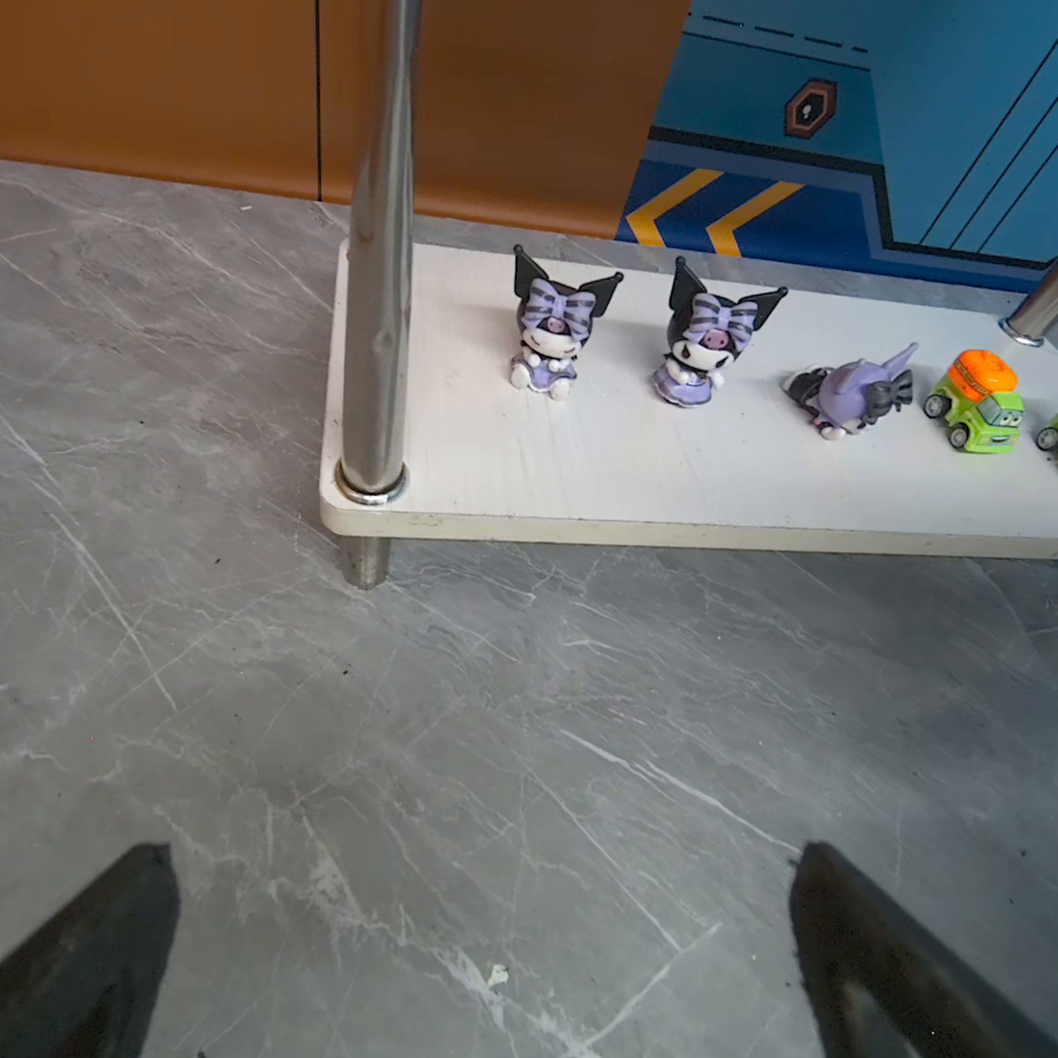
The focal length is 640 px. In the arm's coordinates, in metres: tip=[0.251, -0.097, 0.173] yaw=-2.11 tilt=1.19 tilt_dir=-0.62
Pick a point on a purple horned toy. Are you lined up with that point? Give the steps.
Purple horned toy: pixel (851, 393)
Where the gripper would land, going straight down: (393, 1004)
Gap right in the image ≈ 0.198 m
Gap up in the image ≈ 0.226 m
Image right, in the arm's axes = (cos(yaw), sin(yaw)) = (cos(-2.11), sin(-2.11)) = (-0.513, -0.858)
Image up, in the arm's axes = (-sin(yaw), cos(yaw)) = (0.858, -0.513)
Move = gap right * image right + gap up * image up = 0.198 * (-0.513, -0.858) + 0.226 * (0.858, -0.513) = (0.092, -0.286) m
New position = tip + move = (0.251, -0.097) + (0.092, -0.286) = (0.343, -0.383) m
Length of the move = sqrt(0.092^2 + (-0.286)^2) = 0.300 m
Lined up (within 0.02 m)? 0.300 >= 0.02, so no
